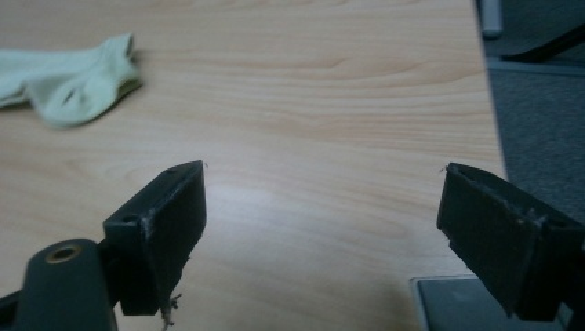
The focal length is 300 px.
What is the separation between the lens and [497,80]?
1.094 meters

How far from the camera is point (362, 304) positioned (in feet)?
0.388

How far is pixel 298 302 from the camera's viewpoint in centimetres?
12.1

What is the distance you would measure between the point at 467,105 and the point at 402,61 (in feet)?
0.191

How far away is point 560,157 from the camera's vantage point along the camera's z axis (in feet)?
2.827

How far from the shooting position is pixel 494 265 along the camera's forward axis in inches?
2.83

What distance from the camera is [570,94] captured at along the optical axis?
100.5cm

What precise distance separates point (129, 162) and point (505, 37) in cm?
149.6

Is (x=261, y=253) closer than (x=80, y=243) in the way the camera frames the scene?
No

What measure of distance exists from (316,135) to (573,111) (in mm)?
1195

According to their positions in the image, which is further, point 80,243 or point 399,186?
point 399,186

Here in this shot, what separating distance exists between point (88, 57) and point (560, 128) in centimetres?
121.0

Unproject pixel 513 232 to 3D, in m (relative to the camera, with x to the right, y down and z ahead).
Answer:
(0.049, 0.015, 0.066)

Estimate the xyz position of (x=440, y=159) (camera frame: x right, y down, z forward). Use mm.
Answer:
(78, -3, 157)

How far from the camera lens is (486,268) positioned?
7.5cm

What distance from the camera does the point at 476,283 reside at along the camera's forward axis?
117 millimetres
